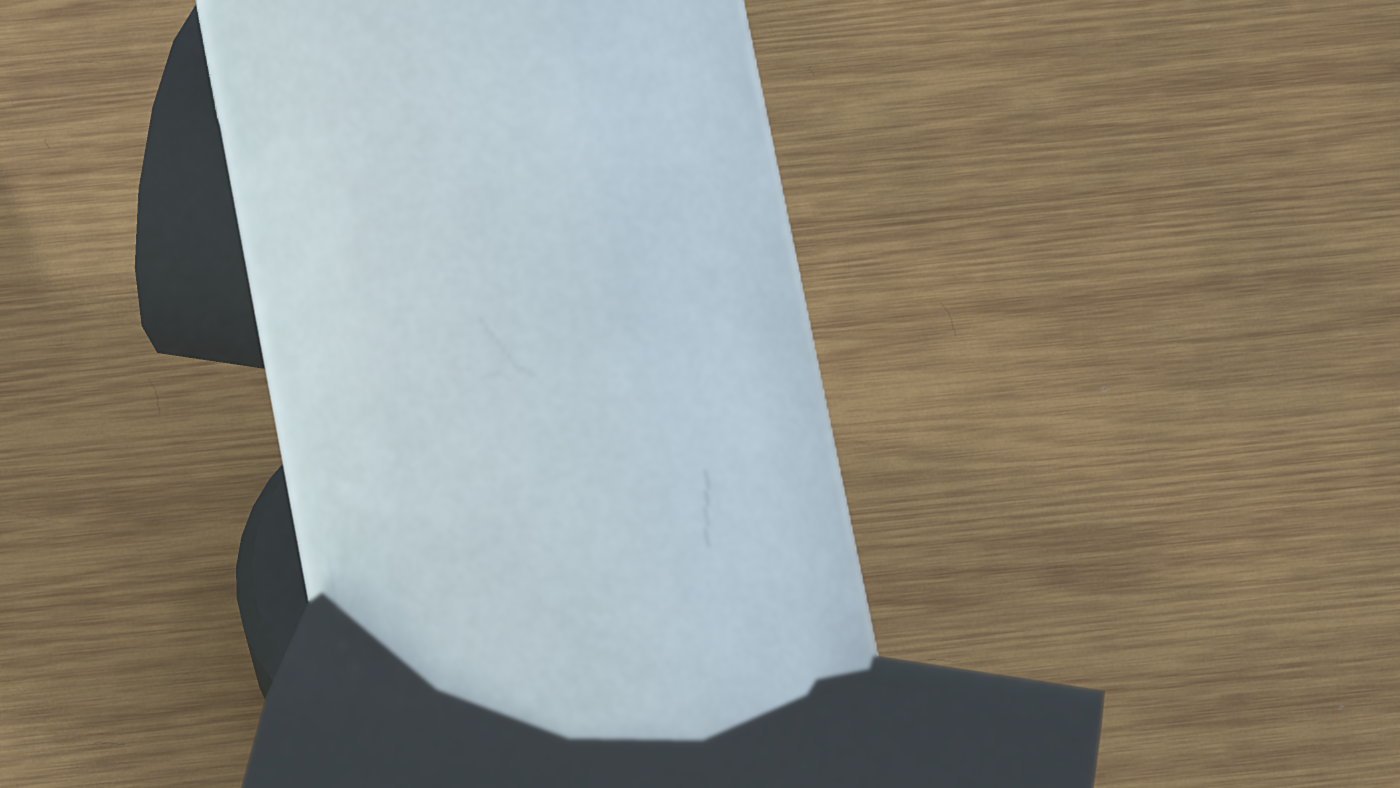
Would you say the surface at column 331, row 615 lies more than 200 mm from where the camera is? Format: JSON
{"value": true}

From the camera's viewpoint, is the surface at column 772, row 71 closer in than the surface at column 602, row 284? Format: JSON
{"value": false}

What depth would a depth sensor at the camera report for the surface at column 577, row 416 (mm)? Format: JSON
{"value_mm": 356}

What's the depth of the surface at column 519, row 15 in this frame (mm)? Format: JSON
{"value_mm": 362}

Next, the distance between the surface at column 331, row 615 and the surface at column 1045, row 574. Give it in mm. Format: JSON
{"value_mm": 544}

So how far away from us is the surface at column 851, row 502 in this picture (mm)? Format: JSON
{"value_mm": 908}

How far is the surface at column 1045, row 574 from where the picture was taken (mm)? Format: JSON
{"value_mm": 897}

